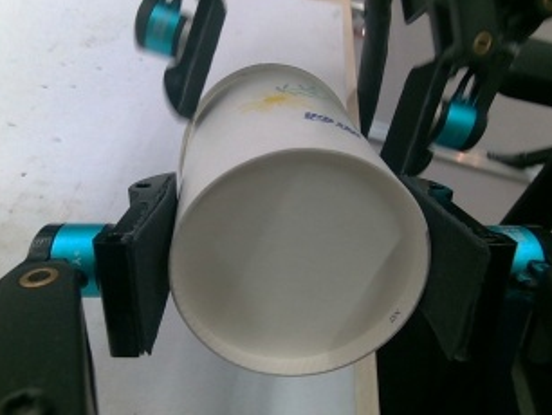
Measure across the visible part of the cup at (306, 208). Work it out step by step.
Actual span ≈ 5.3 cm
Edge pixels: (177, 305), (378, 155)
Span in the image = sqrt((378 - 177)^2 + (305 - 155)^2) = 251 px
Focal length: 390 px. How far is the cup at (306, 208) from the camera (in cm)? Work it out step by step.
Distance = focal length * actual span / span in the image = 390 * 5.3 / 251 = 8.2 cm
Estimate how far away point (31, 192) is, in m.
0.224
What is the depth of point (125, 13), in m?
0.351
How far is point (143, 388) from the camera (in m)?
0.172
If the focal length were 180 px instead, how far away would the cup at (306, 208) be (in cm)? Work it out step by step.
Distance = focal length * actual span / span in the image = 180 * 5.3 / 251 = 3.8 cm
